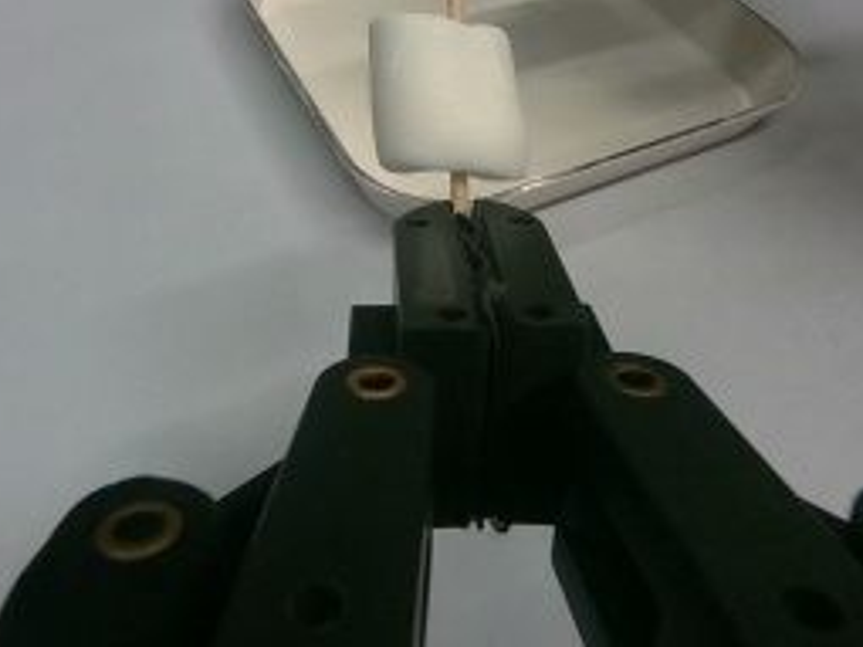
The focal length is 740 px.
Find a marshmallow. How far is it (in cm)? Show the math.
Location: (448, 130)
Opposite edges: (373, 96), (516, 96)
Apparent size = 516 - 373 = 143 px
True size ≈ 2.6 cm
Distance = focal length * true size / apparent size = 740 * 2.6 / 143 = 13.5 cm
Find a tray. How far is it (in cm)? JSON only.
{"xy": [654, 62], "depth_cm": 24.8}
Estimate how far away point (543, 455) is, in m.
0.079
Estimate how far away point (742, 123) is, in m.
0.215
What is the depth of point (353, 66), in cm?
24.0
